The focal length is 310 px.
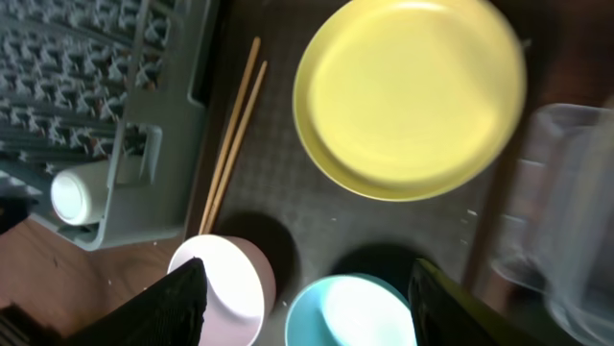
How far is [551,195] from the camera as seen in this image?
0.23m

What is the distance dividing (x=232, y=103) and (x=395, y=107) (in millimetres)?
178

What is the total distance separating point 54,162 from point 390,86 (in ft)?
1.22

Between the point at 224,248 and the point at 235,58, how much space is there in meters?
0.21

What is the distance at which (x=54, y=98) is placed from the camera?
0.46 m

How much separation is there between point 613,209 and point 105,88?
1.773ft

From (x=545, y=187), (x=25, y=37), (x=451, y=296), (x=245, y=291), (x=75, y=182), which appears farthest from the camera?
(x=25, y=37)

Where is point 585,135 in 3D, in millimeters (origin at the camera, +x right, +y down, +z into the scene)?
(207, -27, 227)

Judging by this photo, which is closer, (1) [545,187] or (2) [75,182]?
(1) [545,187]

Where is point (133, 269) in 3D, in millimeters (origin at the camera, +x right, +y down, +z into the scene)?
(-230, 132, 417)

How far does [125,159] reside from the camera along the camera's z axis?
304 mm

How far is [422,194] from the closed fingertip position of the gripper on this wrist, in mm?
191

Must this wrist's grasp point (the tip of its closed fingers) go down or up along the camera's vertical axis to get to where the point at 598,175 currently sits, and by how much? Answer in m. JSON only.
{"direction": "up", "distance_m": 0.033}

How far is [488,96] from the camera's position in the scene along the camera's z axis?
249 mm

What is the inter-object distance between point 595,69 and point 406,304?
0.23m

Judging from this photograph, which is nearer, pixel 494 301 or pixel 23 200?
pixel 494 301

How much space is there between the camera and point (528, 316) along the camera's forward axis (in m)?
0.24

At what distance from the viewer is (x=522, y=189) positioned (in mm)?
242

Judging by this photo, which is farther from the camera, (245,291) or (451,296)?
(245,291)

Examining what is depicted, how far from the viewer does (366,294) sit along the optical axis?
282mm

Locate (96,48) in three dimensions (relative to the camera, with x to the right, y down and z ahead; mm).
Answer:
(-285, -168, 423)

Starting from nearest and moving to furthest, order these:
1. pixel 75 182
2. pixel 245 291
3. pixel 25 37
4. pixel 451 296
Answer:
pixel 451 296, pixel 75 182, pixel 245 291, pixel 25 37

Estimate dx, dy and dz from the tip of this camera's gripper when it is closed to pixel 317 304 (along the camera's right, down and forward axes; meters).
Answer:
(0.012, 0.089, 0.196)

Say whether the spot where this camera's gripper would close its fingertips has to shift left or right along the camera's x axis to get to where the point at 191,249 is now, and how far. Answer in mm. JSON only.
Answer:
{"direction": "left", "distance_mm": 118}

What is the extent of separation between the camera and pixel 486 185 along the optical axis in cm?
25.4

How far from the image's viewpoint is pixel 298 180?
32.0cm

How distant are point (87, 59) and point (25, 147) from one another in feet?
0.46
